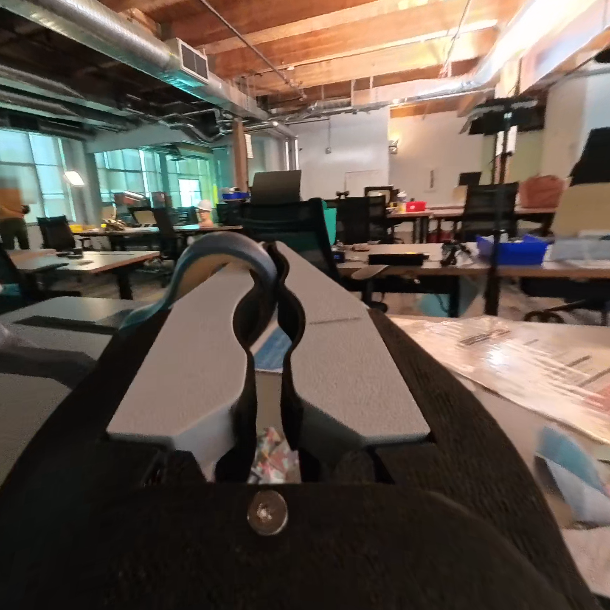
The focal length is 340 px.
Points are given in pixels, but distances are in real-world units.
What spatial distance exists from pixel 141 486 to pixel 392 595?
0.040 metres

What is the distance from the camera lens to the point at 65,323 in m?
0.641

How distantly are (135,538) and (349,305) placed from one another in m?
0.071

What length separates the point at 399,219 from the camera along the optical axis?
398.9cm

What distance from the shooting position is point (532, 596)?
0.161 feet

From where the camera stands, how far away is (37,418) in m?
0.355

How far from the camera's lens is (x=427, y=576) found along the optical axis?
0.162ft

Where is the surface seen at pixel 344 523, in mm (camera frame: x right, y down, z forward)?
(5, 31, 53)

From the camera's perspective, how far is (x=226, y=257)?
11.0cm

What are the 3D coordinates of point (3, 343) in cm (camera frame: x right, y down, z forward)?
(-14.4, 1.7, 15.2)

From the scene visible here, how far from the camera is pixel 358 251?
7.007 ft

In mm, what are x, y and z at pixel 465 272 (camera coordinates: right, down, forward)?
(706, -163, 1606)

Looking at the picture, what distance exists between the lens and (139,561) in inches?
1.84

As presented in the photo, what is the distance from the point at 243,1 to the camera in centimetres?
385.1
